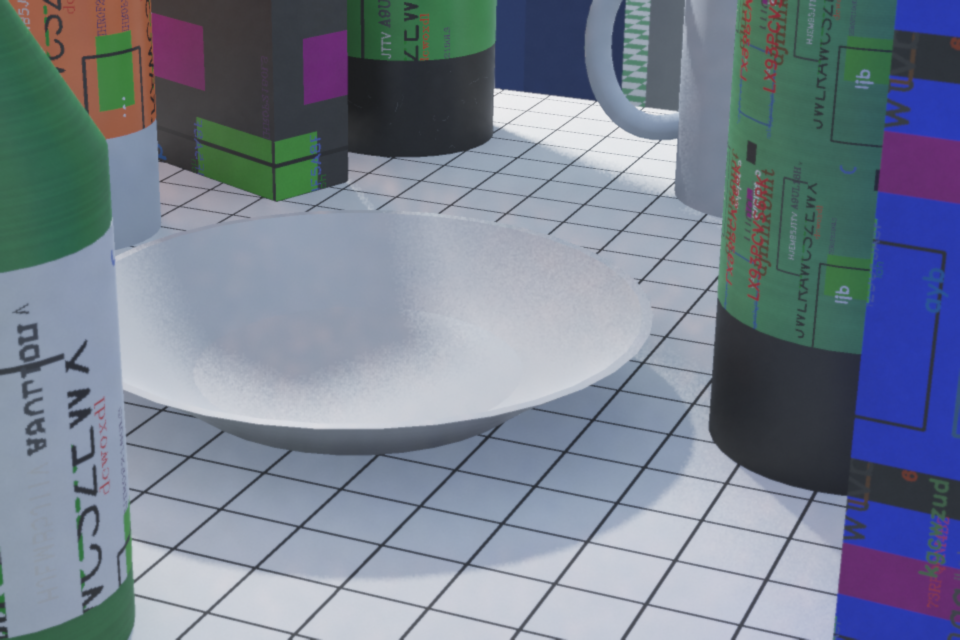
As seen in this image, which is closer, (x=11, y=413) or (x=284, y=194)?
(x=11, y=413)

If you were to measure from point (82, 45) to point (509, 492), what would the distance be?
0.773 ft

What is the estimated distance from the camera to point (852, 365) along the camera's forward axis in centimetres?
47.0

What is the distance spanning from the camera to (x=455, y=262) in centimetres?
60.0

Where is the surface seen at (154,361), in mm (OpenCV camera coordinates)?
(-93, 12, 534)

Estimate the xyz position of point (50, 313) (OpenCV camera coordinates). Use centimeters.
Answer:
(-8.4, -0.1, 36.7)

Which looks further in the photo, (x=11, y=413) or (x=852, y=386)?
(x=852, y=386)

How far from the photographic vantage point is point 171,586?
17.12 inches

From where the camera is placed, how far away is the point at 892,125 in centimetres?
33.7

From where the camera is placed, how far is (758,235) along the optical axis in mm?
475

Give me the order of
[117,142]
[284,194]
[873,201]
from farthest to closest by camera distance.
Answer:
[284,194] > [117,142] > [873,201]

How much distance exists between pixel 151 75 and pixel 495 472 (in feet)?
0.756

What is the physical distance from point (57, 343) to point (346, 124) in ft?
1.161

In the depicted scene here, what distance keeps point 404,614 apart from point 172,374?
138 millimetres

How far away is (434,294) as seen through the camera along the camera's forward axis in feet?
1.944

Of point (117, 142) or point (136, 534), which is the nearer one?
point (136, 534)

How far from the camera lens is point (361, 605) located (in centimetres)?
42.8

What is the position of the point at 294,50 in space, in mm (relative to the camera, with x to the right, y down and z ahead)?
(-68, -99, 684)

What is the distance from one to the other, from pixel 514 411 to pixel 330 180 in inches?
10.25

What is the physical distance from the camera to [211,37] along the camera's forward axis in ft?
2.295

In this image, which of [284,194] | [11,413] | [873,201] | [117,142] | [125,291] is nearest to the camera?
[11,413]

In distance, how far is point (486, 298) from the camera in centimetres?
58.6

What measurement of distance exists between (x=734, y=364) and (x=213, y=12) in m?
0.290
